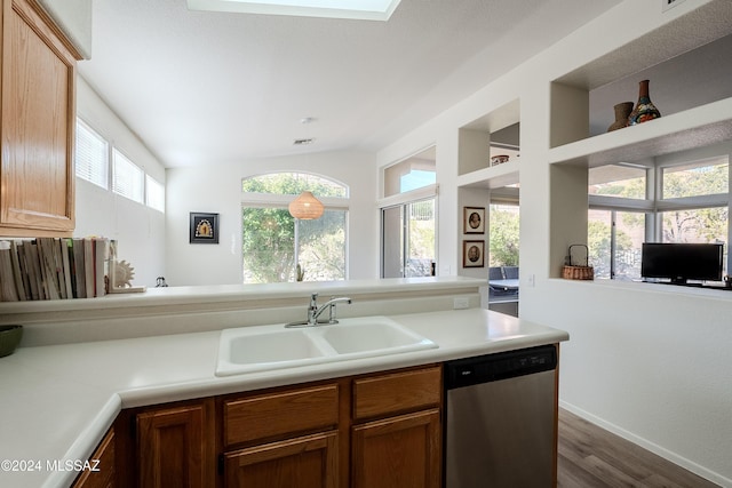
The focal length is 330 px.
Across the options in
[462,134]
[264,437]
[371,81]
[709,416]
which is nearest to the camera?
[264,437]

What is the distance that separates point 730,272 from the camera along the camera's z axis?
447cm

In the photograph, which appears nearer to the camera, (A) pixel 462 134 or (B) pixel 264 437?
(B) pixel 264 437

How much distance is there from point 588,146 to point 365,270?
4240 millimetres

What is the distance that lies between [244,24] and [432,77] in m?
1.77

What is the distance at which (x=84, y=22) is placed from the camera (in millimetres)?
1448

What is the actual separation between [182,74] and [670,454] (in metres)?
4.07

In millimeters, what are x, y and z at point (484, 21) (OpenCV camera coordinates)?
(818, -1542, 2312)

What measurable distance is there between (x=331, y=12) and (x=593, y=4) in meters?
1.73

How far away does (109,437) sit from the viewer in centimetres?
90

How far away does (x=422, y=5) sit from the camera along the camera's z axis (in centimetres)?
205

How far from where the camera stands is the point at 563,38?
2602mm

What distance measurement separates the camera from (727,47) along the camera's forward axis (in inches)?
114

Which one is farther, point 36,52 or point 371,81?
point 371,81

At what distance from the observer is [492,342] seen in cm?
146

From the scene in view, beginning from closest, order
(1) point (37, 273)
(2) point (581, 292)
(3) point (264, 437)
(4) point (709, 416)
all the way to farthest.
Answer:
1. (3) point (264, 437)
2. (1) point (37, 273)
3. (4) point (709, 416)
4. (2) point (581, 292)

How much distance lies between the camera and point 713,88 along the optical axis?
3660 mm

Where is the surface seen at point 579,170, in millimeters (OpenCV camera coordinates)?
(1822, -625, 2857)

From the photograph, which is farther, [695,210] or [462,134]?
[695,210]

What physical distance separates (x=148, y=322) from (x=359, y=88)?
2605 mm

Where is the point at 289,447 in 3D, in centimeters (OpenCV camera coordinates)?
(-26, 68, 112)

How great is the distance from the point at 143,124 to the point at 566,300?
13.9 feet

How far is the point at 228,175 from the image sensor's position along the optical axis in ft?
18.3
